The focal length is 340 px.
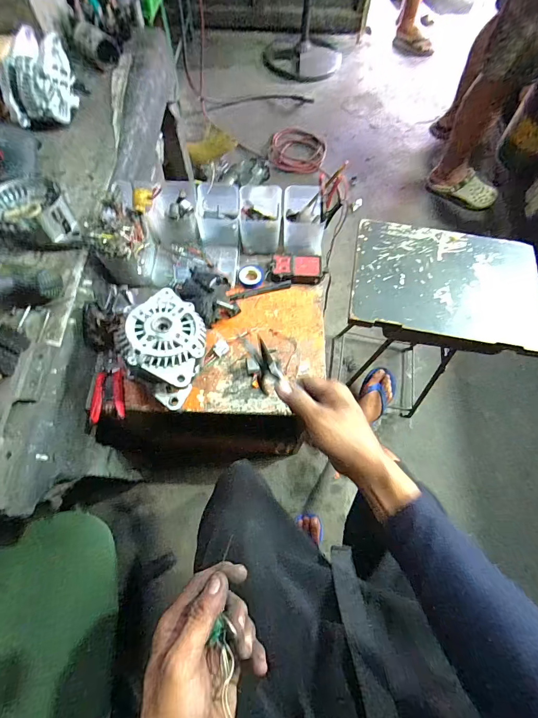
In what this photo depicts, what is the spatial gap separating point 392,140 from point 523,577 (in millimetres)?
1973

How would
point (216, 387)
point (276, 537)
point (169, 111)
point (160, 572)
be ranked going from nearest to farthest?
point (276, 537)
point (216, 387)
point (160, 572)
point (169, 111)

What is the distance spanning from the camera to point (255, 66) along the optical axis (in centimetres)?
201.1

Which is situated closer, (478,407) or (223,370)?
(223,370)

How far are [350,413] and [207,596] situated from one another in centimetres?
20.9

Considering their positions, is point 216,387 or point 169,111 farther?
point 169,111

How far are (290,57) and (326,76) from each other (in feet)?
0.774

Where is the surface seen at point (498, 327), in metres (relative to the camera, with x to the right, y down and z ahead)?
(0.466, -0.064, 0.697)

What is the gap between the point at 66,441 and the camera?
23.05 inches

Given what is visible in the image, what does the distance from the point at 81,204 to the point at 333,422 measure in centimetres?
72.7

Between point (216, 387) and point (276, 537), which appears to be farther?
point (216, 387)

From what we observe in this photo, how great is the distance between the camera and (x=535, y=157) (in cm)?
155.0

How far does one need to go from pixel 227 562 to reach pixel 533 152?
2069 millimetres

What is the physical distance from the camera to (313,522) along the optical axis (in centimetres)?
98.1

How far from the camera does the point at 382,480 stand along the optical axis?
1.094 feet

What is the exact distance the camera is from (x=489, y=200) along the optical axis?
1.600 meters

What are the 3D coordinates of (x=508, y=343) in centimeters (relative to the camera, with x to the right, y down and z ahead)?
(47.1, -3.0, 67.7)

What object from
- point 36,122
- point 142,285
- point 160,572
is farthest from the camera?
point 160,572

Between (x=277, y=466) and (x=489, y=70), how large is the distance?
1518 mm

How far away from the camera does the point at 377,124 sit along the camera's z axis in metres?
1.890

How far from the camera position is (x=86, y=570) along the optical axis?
2.227 ft

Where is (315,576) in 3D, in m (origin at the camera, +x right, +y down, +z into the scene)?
(0.063, 0.298, 0.471)

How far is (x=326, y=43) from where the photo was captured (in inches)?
82.80
